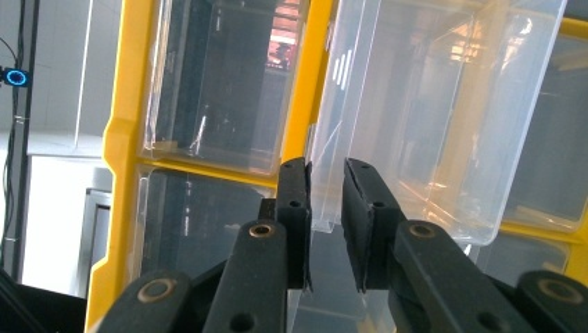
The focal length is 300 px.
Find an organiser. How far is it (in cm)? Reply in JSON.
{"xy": [225, 43], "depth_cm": 17.7}
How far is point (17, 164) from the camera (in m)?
1.29
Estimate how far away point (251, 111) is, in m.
0.18
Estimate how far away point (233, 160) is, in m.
0.18
